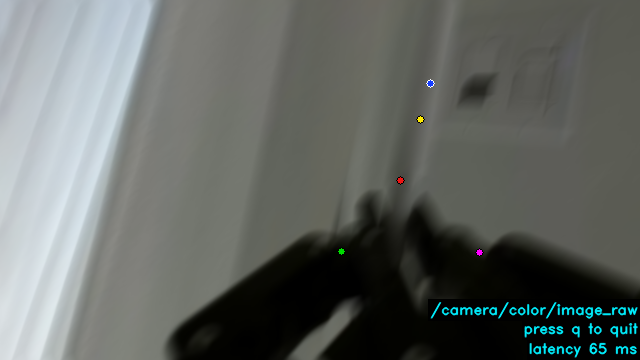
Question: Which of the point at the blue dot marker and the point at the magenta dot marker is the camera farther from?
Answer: the point at the blue dot marker

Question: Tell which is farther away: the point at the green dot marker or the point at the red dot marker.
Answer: the point at the red dot marker

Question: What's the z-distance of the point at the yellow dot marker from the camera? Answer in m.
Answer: 0.147 meters

